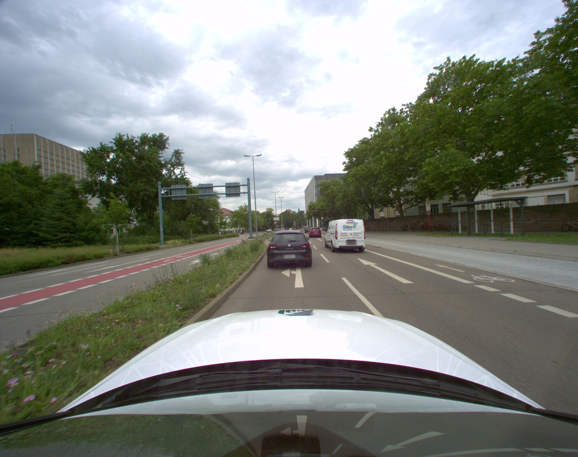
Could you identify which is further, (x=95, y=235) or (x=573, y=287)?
(x=95, y=235)

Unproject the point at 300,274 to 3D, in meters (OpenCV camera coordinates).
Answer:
(0.26, 1.55, 7.22)

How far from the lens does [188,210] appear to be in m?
50.5

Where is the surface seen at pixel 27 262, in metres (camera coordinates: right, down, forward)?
(-15.16, 1.97, 12.37)

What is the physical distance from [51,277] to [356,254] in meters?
15.2

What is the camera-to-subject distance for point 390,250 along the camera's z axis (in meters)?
13.6

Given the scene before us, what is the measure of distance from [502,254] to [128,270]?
1720cm

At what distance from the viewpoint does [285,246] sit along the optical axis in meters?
7.44

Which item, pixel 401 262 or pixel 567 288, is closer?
pixel 567 288

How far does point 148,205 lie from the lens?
37275mm

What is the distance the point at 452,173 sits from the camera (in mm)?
20066

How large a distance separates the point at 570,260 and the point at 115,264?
843 inches

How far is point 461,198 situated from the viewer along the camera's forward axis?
28.9 metres

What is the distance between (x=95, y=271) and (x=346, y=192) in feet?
107

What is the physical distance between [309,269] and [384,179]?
71.0 ft

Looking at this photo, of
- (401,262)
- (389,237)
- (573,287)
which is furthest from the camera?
(389,237)

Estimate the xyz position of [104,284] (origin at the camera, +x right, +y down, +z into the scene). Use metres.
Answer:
(-6.64, 1.97, 7.61)

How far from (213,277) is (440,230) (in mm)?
29424

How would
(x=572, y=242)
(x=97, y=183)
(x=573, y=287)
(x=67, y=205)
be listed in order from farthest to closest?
1. (x=97, y=183)
2. (x=67, y=205)
3. (x=572, y=242)
4. (x=573, y=287)

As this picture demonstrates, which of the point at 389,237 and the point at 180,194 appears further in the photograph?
the point at 180,194

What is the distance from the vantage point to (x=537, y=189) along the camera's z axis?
39.0 m

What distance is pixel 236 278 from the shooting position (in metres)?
6.26

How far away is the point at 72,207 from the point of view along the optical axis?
86.8 ft
